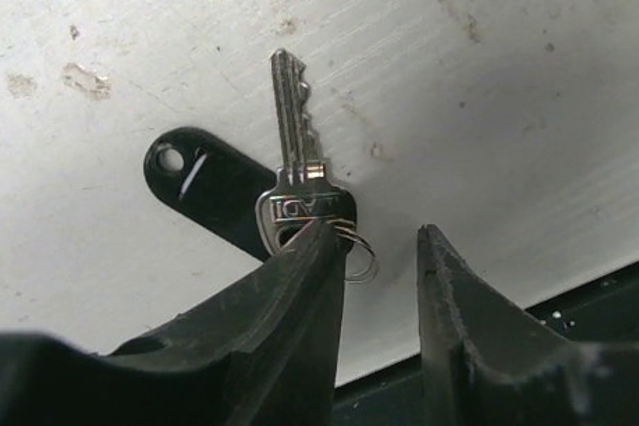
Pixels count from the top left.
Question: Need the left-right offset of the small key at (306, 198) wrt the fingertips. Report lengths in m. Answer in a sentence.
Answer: To be in line with the small key at (306, 198), the fingertips should slide 0.017 m to the left.

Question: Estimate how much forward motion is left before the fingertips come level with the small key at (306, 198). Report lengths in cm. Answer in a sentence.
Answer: Along where the gripper points, the separation between its tips and the small key at (306, 198) is 0.7 cm.

